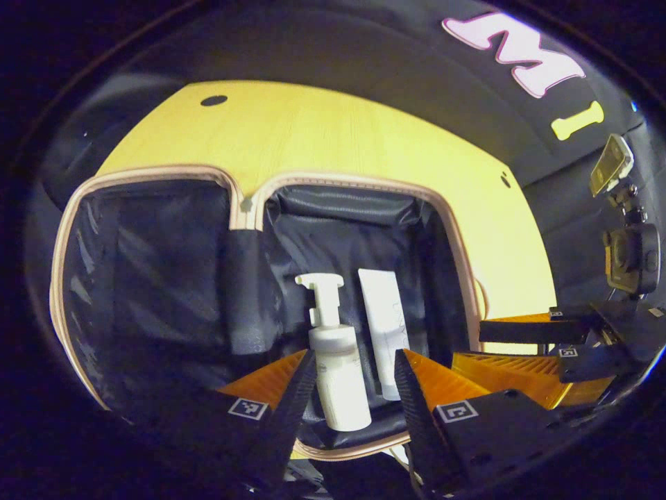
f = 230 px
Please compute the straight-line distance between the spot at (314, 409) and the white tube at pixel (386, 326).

Roughly 12.6 cm

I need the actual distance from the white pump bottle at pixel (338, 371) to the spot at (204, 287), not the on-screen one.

Roughly 14.1 cm

